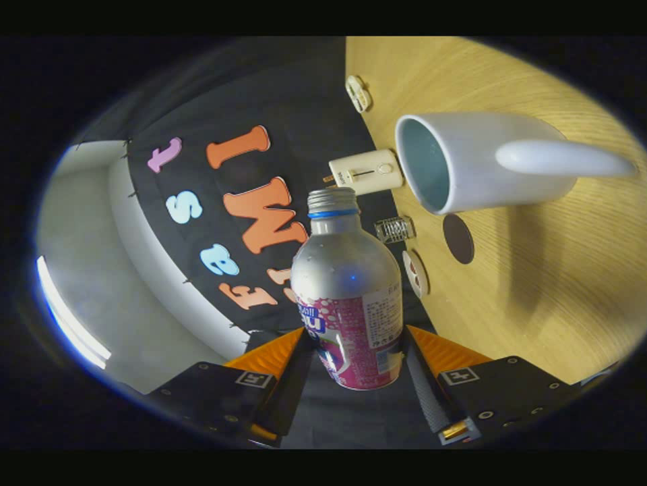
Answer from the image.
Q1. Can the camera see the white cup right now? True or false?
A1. true

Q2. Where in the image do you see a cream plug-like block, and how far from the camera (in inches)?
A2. (364, 173), 18.6 inches

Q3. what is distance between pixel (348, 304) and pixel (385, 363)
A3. about 2.3 inches

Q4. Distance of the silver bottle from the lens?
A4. about 4.0 inches

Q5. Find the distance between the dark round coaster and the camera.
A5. about 12.7 inches

